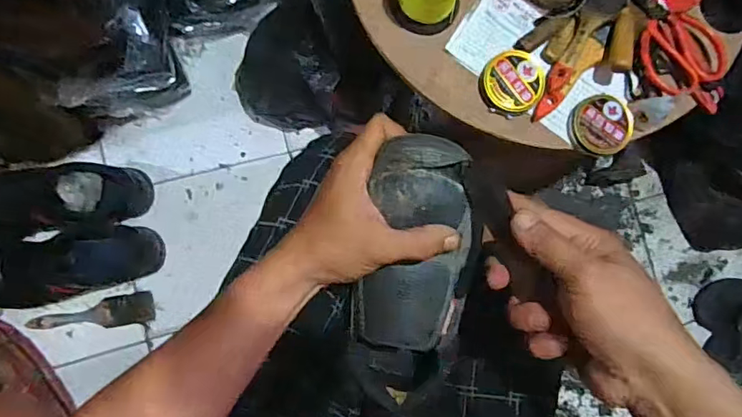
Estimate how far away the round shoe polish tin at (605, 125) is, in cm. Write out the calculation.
Edge pixels: (567, 125), (634, 125)
Actual size ~ 7.9 cm
Apparent size = 634 - 567 = 67 px
Focal length ~ 510 px
Distance from the camera = focal length * actual size / apparent size = 510 * 7.9 / 67 = 60.1 cm
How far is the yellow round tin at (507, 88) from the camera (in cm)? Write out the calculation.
Edge pixels: (512, 49), (512, 118)
Actual size ~ 7.9 cm
Apparent size = 118 - 49 = 69 px
Distance from the camera = focal length * actual size / apparent size = 510 * 7.9 / 69 = 58.4 cm
